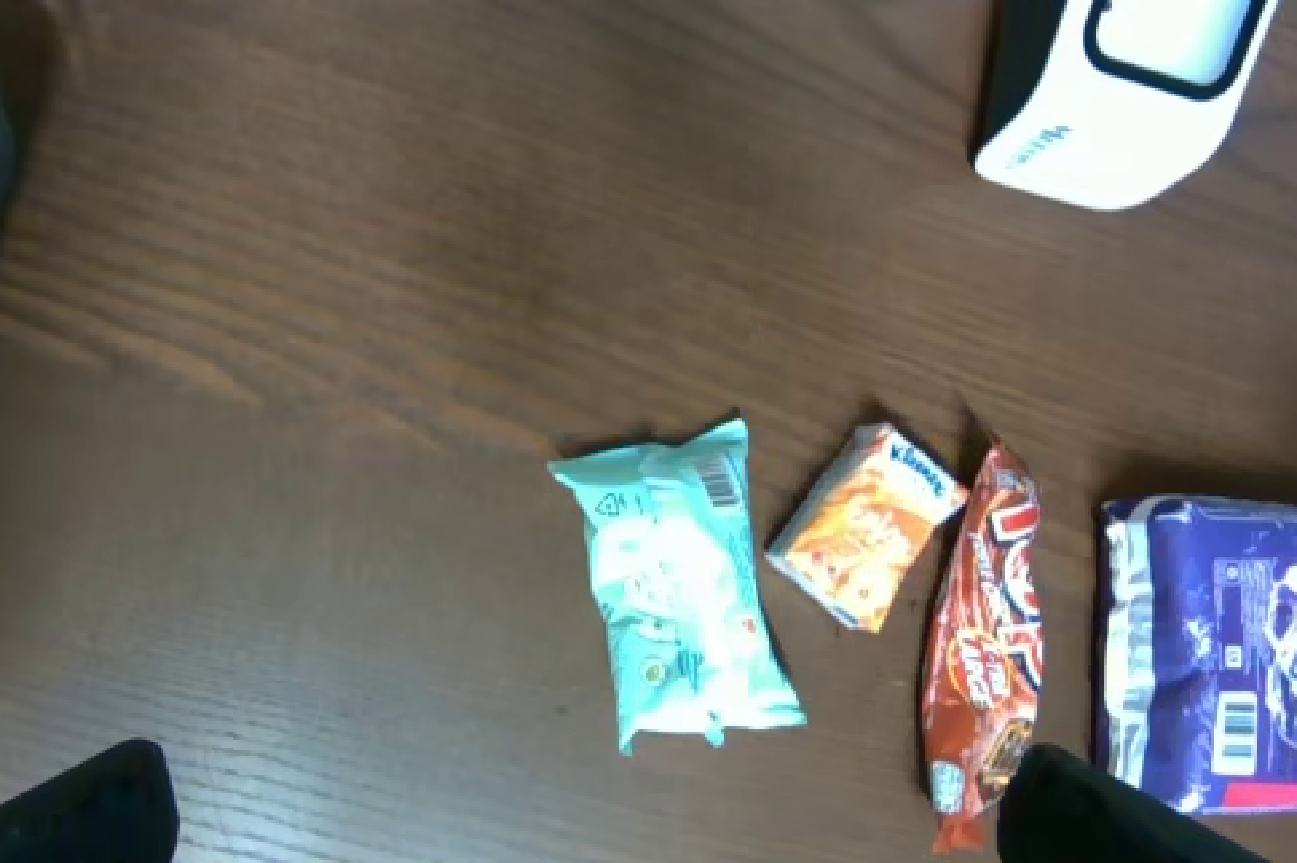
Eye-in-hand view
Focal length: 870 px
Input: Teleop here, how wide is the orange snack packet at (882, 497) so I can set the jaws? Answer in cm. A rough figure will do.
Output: 5 centimeters
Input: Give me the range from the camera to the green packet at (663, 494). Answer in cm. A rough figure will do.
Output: 34 centimeters
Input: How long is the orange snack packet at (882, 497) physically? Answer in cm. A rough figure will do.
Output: 7 centimeters
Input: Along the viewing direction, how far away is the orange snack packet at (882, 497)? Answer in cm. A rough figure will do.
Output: 35 centimeters
